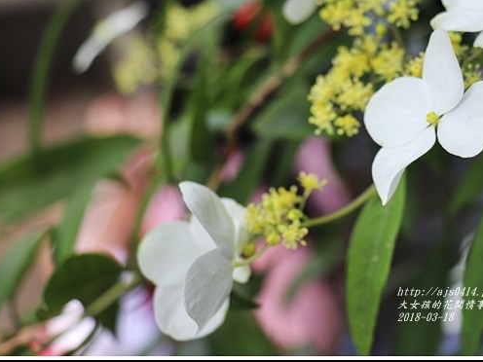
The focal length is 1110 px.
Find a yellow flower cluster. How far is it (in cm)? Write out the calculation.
Pixel: (354, 83)
Endpoints: (313, 125), (394, 43)
Apparent size = √((394 − 313)² + (125 − 43)²) = 115 px
Real size ≈ 2.8 cm
Distance from the camera = focal length × real size ÷ apparent size = 1110 × 2.8 ÷ 115 = 27.0 cm
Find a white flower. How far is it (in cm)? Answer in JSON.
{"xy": [429, 115], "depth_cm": 24.0}
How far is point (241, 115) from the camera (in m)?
0.367
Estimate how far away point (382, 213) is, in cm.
26.6
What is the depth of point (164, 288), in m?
0.271
